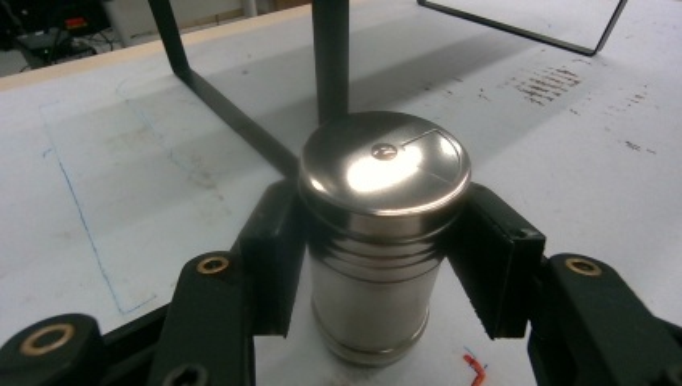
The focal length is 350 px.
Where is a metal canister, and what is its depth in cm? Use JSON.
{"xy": [386, 168], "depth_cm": 6.8}
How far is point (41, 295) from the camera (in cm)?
14.6
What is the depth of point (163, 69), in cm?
29.6
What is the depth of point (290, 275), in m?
0.080
